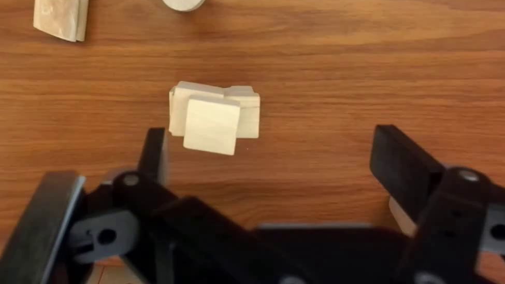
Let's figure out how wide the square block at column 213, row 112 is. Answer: About 3.2 centimetres
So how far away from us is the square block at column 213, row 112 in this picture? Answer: About 23.4 centimetres
